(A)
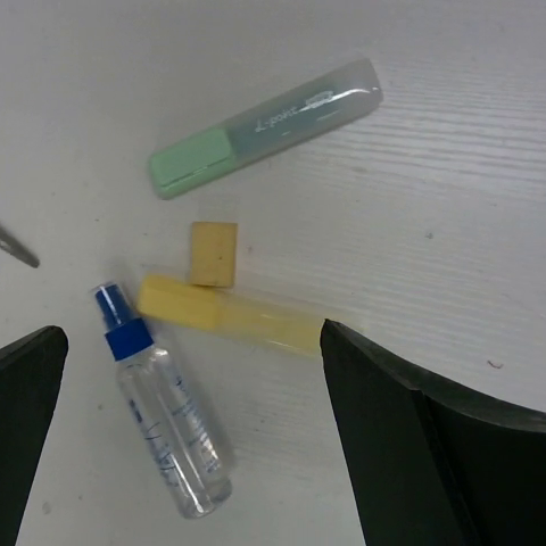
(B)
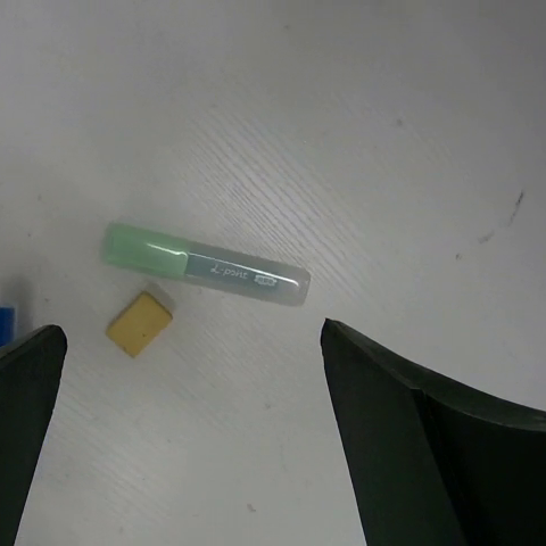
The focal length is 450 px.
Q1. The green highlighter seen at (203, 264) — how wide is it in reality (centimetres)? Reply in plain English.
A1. It measures about 2 cm.

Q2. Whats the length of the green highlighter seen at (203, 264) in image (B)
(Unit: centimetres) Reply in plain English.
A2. I'd put the green highlighter seen at (203, 264) in image (B) at 12 cm.

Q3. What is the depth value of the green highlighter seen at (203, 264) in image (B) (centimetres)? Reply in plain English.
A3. Estimated at 25 cm.

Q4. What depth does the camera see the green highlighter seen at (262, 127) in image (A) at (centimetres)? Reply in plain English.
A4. Somewhere near 22 cm.

